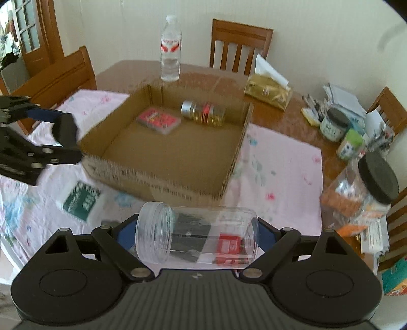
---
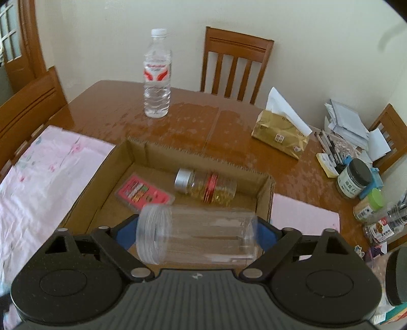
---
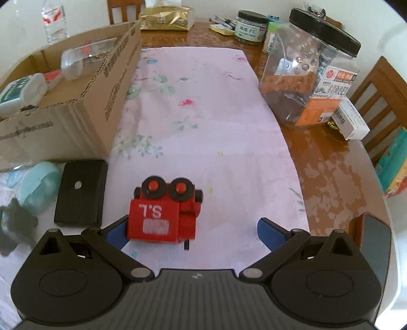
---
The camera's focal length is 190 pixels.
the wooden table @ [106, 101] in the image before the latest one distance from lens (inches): 19
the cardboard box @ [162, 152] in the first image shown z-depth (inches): 14
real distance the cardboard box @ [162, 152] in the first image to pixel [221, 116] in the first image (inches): 5
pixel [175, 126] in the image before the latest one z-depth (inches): 17
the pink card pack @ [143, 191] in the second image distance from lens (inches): 11
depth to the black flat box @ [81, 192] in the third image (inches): 6
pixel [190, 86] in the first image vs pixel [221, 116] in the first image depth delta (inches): 7
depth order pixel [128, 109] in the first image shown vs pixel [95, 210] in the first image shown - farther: pixel [128, 109] in the first image shown
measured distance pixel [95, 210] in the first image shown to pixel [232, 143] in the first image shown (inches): 11
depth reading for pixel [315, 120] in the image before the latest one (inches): 43
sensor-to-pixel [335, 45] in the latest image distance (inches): 4
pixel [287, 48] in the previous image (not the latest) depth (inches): 32
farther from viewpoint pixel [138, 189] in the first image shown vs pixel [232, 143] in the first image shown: pixel [232, 143] in the first image shown
